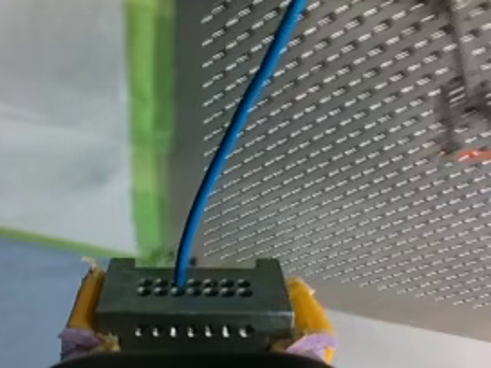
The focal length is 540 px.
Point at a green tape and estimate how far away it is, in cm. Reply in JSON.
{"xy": [147, 51], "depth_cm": 46.1}
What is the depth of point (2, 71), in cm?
53.2
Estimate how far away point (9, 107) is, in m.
0.565
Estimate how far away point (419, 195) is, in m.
0.502
